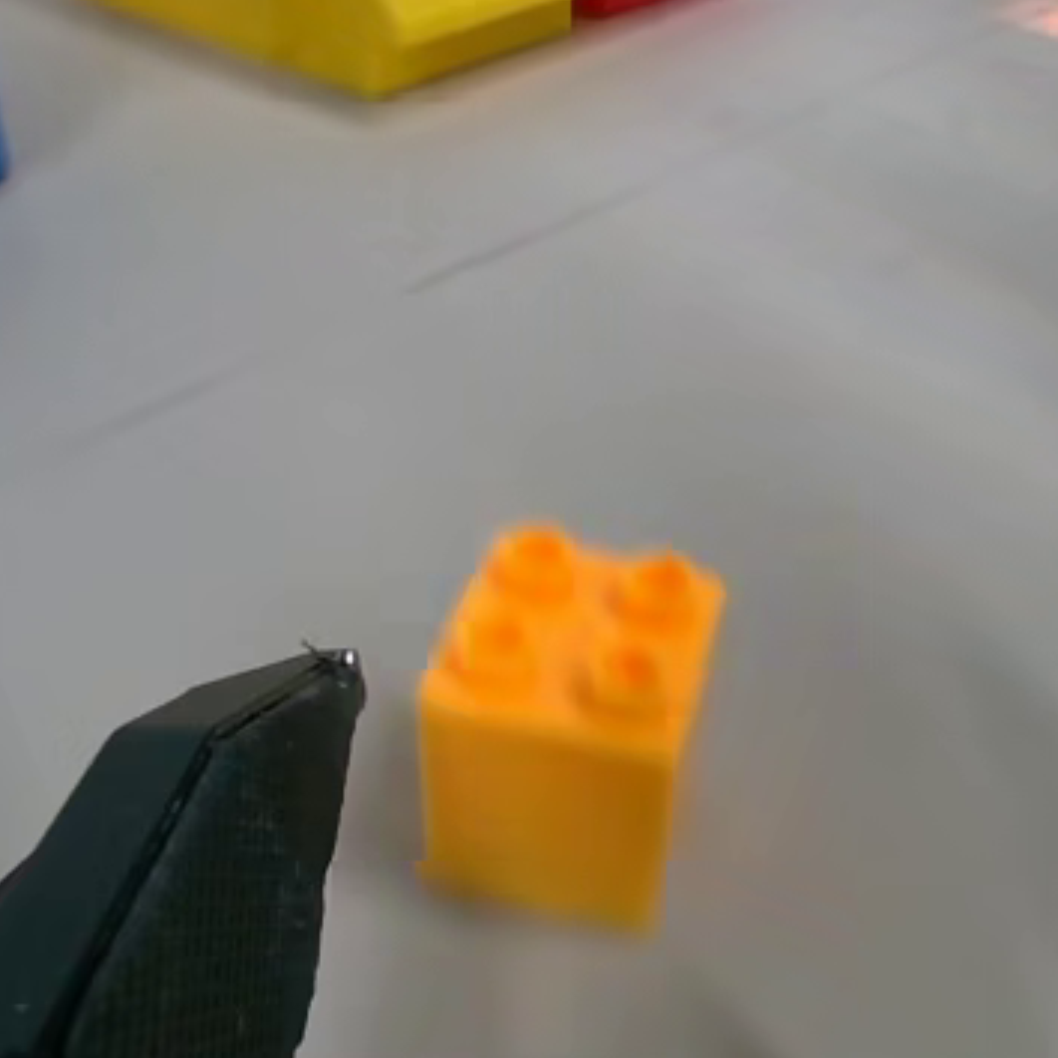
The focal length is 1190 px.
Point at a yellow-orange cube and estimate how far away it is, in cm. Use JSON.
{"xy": [569, 715], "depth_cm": 13.2}
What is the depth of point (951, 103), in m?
0.384
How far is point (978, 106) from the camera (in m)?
0.384
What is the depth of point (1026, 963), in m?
0.148
